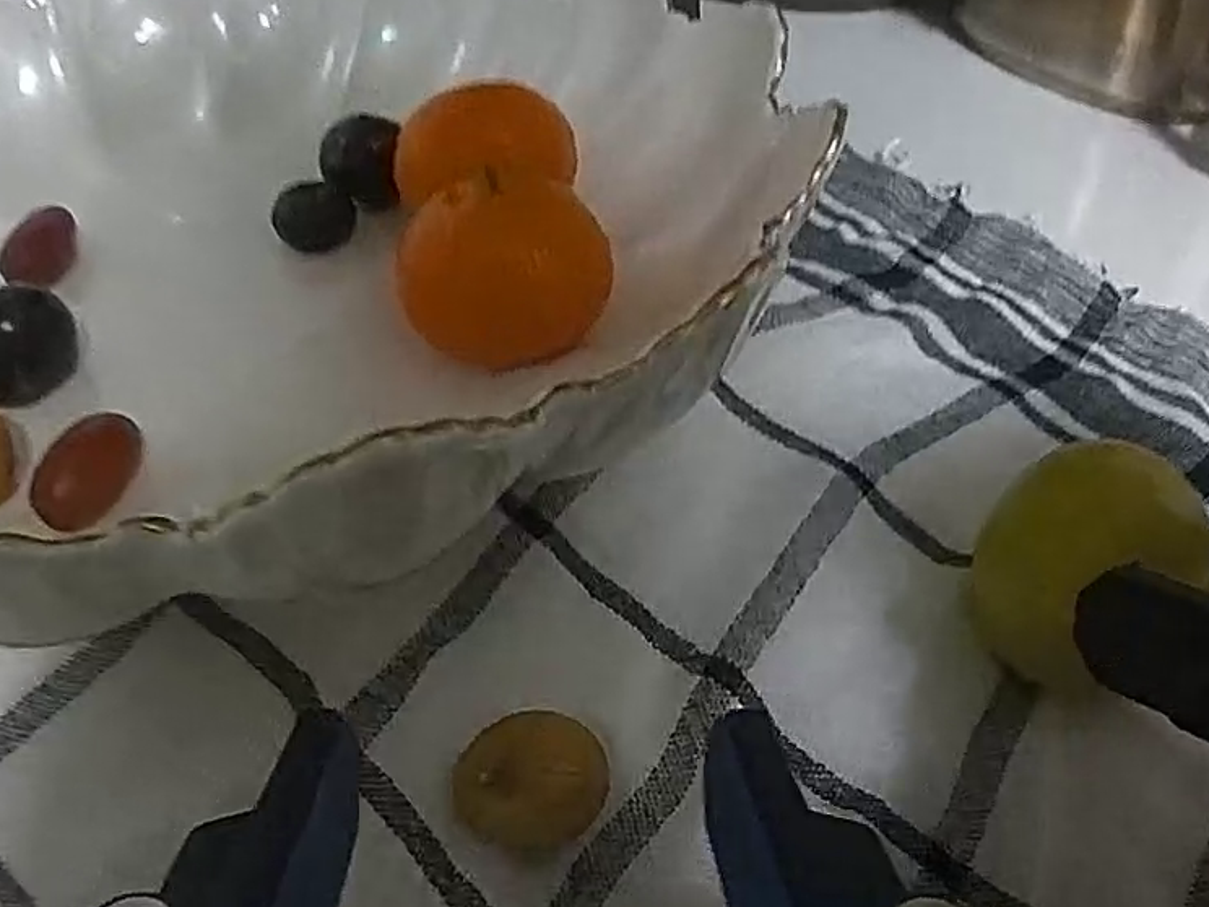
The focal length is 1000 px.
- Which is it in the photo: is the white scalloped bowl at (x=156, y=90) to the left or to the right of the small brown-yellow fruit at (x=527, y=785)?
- left
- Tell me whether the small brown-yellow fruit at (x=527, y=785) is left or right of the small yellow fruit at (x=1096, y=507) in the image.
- left
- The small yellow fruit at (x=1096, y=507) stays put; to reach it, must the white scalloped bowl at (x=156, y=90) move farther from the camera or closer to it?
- closer
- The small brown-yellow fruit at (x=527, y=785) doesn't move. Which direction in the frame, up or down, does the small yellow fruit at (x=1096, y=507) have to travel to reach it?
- down
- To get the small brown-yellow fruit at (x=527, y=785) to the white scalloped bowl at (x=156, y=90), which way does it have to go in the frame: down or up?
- up
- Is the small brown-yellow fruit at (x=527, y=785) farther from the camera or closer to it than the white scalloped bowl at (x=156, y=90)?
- closer
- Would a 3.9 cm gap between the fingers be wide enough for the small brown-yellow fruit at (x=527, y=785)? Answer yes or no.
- yes
